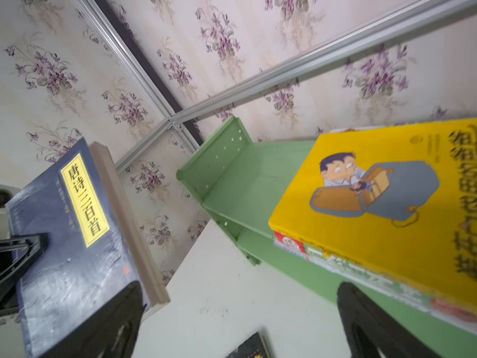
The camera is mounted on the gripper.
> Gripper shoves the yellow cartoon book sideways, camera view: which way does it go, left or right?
Right.
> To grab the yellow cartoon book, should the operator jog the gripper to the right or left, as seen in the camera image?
Right.
